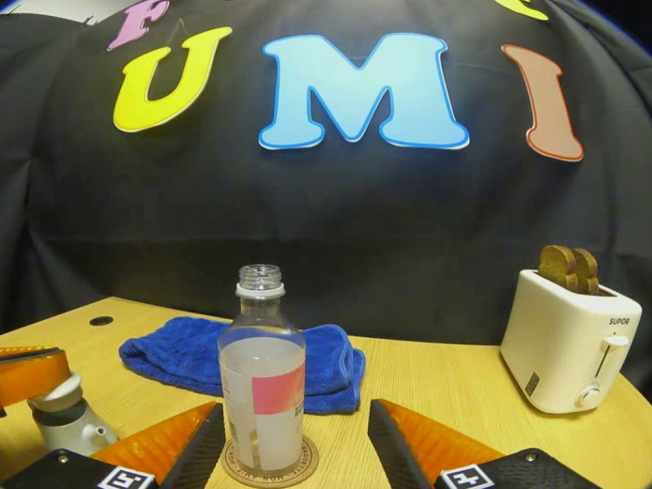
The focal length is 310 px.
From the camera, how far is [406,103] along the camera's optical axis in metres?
0.442

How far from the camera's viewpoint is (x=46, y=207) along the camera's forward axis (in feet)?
1.875

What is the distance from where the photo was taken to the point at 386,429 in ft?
0.341

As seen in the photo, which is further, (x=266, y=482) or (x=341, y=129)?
(x=341, y=129)

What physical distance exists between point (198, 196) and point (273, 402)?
490 millimetres

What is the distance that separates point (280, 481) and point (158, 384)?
0.223 meters

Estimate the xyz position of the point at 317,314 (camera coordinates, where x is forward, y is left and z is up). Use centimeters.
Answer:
(51.0, 1.4, -13.9)

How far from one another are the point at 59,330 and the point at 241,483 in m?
0.553

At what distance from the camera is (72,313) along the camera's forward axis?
0.510m

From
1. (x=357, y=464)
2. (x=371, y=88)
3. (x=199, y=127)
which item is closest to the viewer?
(x=357, y=464)

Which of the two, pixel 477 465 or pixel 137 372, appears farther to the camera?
pixel 137 372

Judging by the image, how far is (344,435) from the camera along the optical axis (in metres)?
0.226

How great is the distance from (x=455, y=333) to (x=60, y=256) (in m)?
0.955

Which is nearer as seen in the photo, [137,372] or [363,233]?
[137,372]

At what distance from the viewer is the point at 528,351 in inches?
11.25

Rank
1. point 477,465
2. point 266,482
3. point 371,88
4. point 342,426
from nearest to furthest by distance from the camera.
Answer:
point 477,465, point 266,482, point 342,426, point 371,88

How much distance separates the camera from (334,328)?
0.391 meters

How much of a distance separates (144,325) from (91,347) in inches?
5.29

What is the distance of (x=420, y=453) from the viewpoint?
7.9cm

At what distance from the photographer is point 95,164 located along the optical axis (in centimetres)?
55.4

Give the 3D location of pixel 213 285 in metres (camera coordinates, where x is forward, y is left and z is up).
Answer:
(0.552, 0.221, -0.089)

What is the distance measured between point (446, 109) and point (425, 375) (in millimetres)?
466

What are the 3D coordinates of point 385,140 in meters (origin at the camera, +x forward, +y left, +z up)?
(0.456, -0.098, 0.193)
